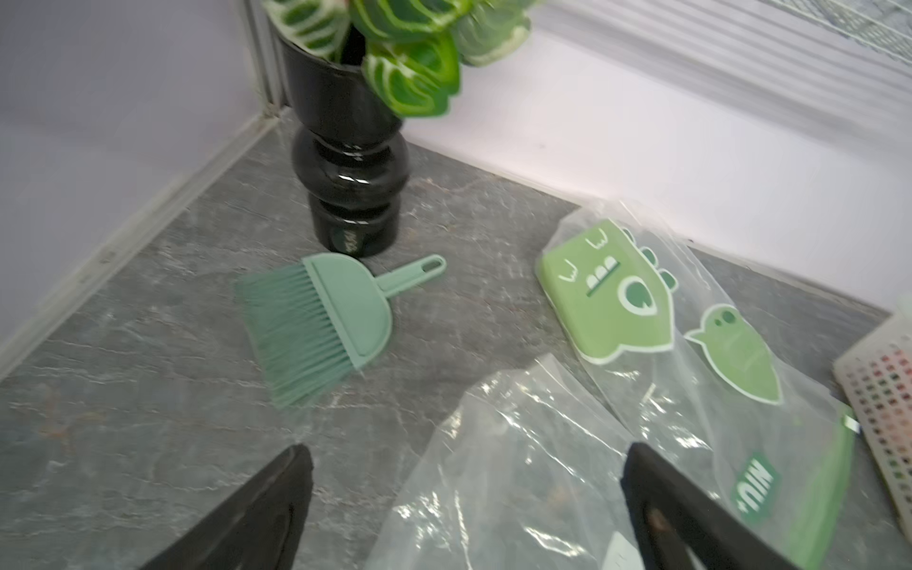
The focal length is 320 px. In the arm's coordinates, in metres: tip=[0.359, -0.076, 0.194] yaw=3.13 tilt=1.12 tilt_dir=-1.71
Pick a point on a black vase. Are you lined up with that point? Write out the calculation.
Black vase: pixel (349, 153)
Spot straight below the gripper: (398, 505)
Offset right in the picture: about -0.075 m
Offset up in the picture: about 0.219 m
Picture right, in the arm's axes = (cos(yaw), sin(yaw)) = (cos(3.13), sin(3.13)) = (-1.000, 0.012)
Picture up, in the arm's axes = (-sin(yaw), cos(yaw)) = (-0.012, -1.000)
Move = offset right * picture right + offset up * picture up = -0.075 * (-1.000, 0.012) + 0.219 * (-0.012, -1.000) = (0.072, -0.220) m
New position = tip + move = (0.359, -0.076) + (0.072, -0.220) = (0.431, -0.296) m
Distance to move = sqrt(0.072^2 + (-0.220)^2) = 0.231 m
Lined up (within 0.02 m)? 0.231 >= 0.02, so no
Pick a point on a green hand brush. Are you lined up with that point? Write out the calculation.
Green hand brush: pixel (318, 315)
Spot straight below the gripper: (398, 505)
Offset right in the picture: about -0.089 m
Offset up in the picture: about 0.136 m
Picture right, in the arm's axes = (cos(yaw), sin(yaw)) = (cos(3.13), sin(3.13)) = (-1.000, 0.012)
Picture up, in the arm's axes = (-sin(yaw), cos(yaw)) = (-0.012, -1.000)
Move = offset right * picture right + offset up * picture up = -0.089 * (-1.000, 0.012) + 0.136 * (-0.012, -1.000) = (0.087, -0.137) m
New position = tip + move = (0.359, -0.076) + (0.087, -0.137) = (0.446, -0.213) m
Distance to move = sqrt(0.087^2 + (-0.137)^2) = 0.162 m
Lined up (within 0.02 m)? 0.162 >= 0.02, so no
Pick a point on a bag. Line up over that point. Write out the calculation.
Bag: pixel (742, 422)
Spot straight below the gripper: (398, 505)
Offset right in the picture: about 0.357 m
Offset up in the picture: about 0.071 m
Picture right, in the arm's axes = (cos(yaw), sin(yaw)) = (cos(3.13), sin(3.13)) = (-1.000, 0.012)
Picture up, in the arm's axes = (-sin(yaw), cos(yaw)) = (-0.012, -1.000)
Move = offset right * picture right + offset up * picture up = 0.357 * (-1.000, 0.012) + 0.071 * (-0.012, -1.000) = (-0.358, -0.067) m
New position = tip + move = (0.359, -0.076) + (-0.358, -0.067) = (0.001, -0.143) m
Distance to move = sqrt((-0.358)^2 + (-0.067)^2) = 0.364 m
Lined up to begin with (within 0.02 m)? 0.364 >= 0.02, so no
